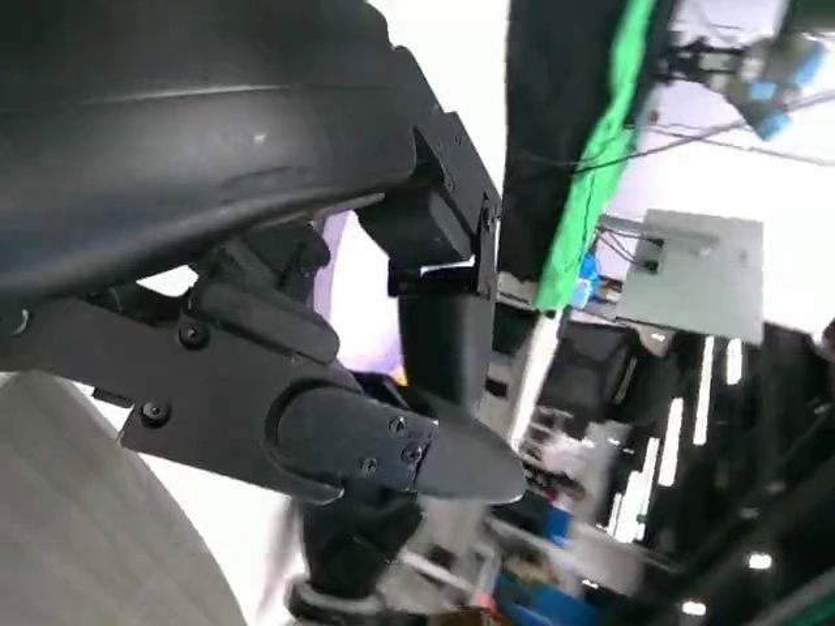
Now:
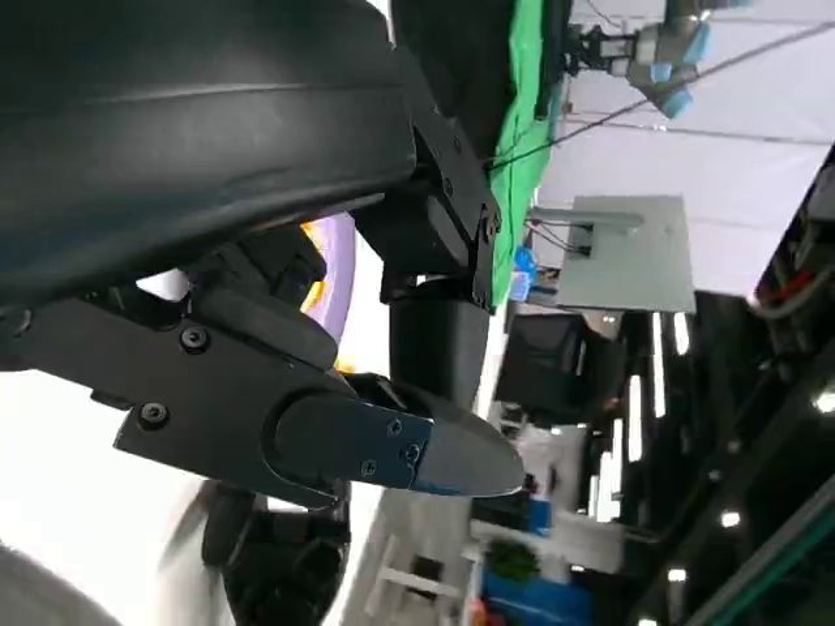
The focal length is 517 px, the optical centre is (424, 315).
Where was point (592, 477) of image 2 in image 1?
[617, 495]
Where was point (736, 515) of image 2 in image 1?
[766, 559]
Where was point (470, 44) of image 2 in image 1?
[574, 46]
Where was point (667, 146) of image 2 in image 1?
[752, 168]
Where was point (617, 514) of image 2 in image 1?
[640, 536]
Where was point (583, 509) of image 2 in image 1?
[603, 526]
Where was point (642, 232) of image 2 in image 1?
[715, 254]
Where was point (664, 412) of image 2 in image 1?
[704, 441]
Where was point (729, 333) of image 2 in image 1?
[787, 370]
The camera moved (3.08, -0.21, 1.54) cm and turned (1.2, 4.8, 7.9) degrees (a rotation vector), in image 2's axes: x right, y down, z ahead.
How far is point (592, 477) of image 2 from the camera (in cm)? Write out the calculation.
Same point in image 1: (617, 495)
Lens distortion: small
With the camera's turn undone = (617, 495) rotated by (-1.2, -4.8, -7.9) degrees = (593, 477)
Shift in x = 593 − 592 = 1 px, too small to triangulate
Estimated depth ≈ 523.3 cm
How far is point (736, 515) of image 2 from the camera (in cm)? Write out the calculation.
Same point in image 1: (766, 559)
Lens distortion: small
With the camera's turn undone = (766, 559) rotated by (-1.2, -4.8, -7.9) degrees = (739, 515)
Shift in x = 739 − 736 = 3 px, too small to triangulate
Estimated depth ≈ 376.1 cm
